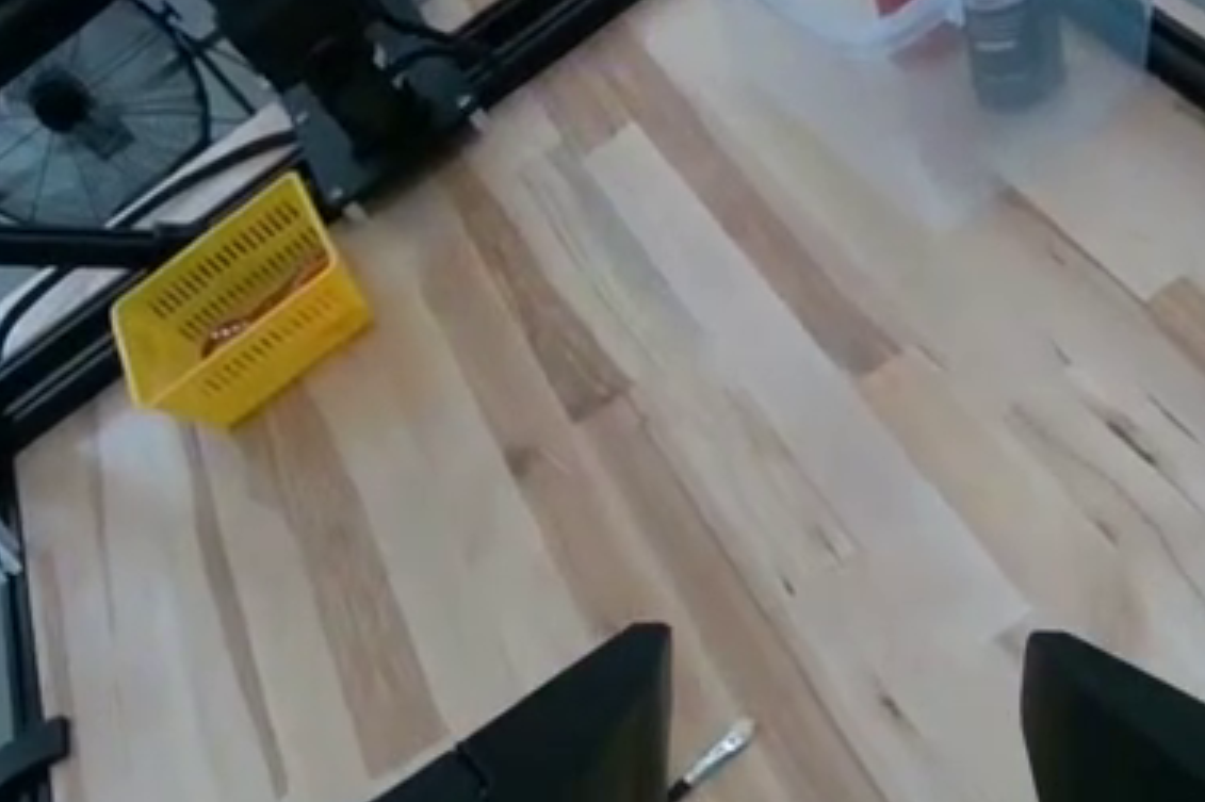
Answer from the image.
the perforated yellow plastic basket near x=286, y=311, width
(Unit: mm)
164 mm

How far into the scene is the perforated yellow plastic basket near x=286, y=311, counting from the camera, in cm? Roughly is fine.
63 cm

